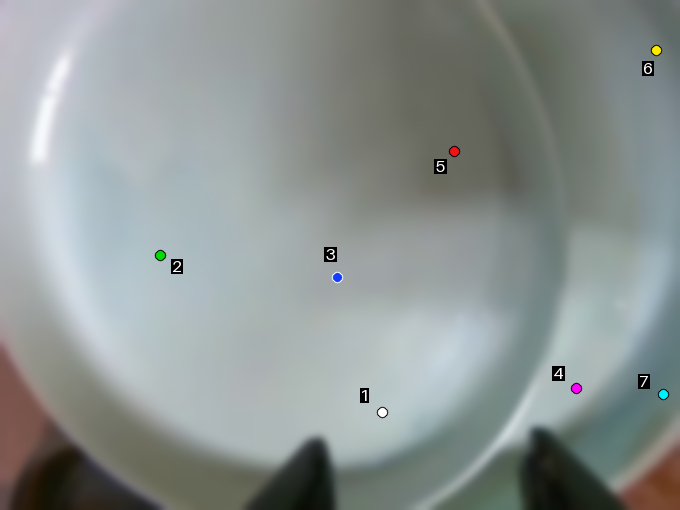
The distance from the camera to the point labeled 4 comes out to 141 mm.
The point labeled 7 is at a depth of 128 mm.
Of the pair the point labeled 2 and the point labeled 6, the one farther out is the point labeled 2.
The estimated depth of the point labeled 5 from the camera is 142 mm.
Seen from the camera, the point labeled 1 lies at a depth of 160 mm.
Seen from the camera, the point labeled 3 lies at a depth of 162 mm.
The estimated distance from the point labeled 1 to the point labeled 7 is 76 mm.
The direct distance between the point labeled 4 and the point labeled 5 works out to 71 mm.
